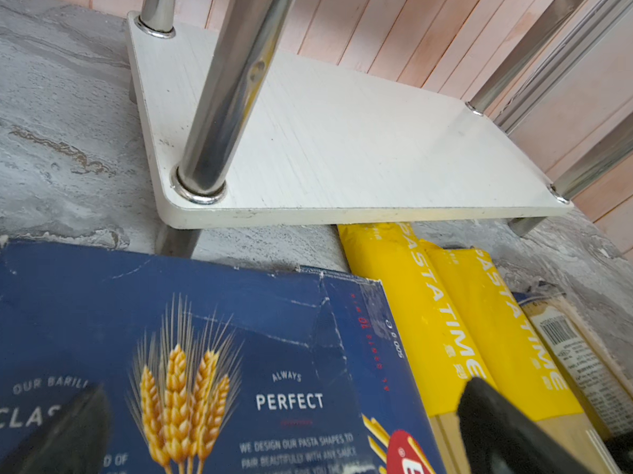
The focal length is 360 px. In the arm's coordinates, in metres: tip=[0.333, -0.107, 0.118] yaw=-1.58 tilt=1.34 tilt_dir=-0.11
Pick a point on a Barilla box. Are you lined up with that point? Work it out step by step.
Barilla box: at (248, 369)
Going straight down, the gripper lands at: (242, 439)
Offset right in the image ≈ 0.001 m
Offset up in the image ≈ 0.022 m
Image right, in the arm's axes = (cos(yaw), sin(yaw)) = (cos(-1.58), sin(-1.58)) = (-0.009, -1.000)
Image up, in the arm's axes = (-sin(yaw), cos(yaw)) = (1.000, -0.009)
Move = offset right * image right + offset up * image up = 0.001 * (-0.009, -1.000) + 0.022 * (1.000, -0.009) = (0.022, -0.001) m
Goal = tip + move = (0.333, -0.107) + (0.022, -0.001) = (0.355, -0.108) m
Distance to move = sqrt(0.022^2 + (-0.001)^2) = 0.022 m
Lined up (within 0.02 m)? 0.022 >= 0.02, so no
